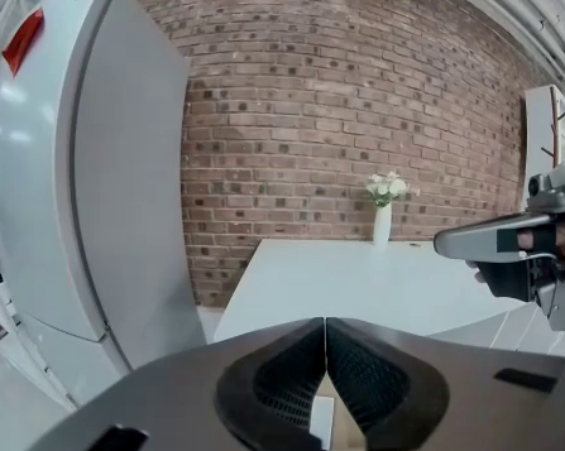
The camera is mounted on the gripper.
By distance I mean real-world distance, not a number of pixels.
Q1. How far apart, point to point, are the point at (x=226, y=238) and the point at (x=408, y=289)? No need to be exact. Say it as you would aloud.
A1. Thirty-one inches.

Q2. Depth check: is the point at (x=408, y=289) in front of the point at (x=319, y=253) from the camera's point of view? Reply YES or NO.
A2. YES.

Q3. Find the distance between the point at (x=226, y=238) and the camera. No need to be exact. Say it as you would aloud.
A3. Thirty-six inches.

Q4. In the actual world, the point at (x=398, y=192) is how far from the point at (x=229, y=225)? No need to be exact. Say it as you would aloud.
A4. Thirty inches.

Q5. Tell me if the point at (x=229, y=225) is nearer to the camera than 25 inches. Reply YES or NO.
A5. NO.

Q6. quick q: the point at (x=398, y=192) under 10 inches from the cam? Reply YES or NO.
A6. NO.

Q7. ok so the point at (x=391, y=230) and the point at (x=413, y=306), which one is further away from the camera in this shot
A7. The point at (x=391, y=230).

